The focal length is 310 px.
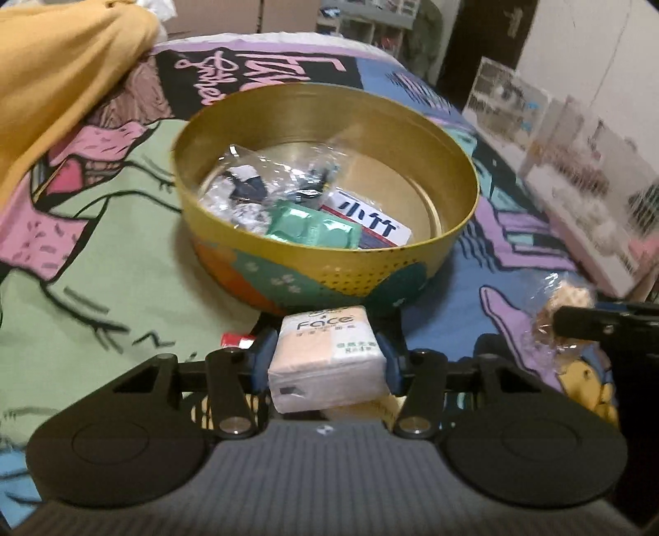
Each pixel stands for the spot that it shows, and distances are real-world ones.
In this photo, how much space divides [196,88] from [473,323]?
547 millimetres

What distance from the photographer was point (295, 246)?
0.17 metres

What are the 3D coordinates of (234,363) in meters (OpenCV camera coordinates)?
(-0.030, 0.034, 0.096)

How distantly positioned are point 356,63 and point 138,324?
0.73 metres

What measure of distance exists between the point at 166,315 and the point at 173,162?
11.7cm

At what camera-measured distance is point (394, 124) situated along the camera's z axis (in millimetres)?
338

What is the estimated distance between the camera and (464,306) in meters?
0.26

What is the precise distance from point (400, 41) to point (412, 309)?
9.230ft

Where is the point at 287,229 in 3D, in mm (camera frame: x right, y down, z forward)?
(-28, -25, 225)

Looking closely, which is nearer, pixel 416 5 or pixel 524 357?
pixel 524 357

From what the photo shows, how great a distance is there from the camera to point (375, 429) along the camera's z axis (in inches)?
2.30

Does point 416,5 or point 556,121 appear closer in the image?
point 556,121

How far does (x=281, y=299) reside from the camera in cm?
21.1

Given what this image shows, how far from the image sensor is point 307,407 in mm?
121

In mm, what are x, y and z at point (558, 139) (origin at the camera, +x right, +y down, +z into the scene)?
(1237, -651, 1183)

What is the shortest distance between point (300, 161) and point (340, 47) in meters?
0.61

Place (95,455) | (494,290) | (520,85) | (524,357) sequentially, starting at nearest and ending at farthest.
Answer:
(95,455) < (524,357) < (494,290) < (520,85)

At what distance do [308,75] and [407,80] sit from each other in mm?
254

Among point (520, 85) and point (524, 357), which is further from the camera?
point (520, 85)

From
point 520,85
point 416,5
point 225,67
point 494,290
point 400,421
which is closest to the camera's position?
point 400,421

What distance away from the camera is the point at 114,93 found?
41.4cm

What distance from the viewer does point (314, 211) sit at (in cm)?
23.1

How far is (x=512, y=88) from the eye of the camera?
138.8 cm
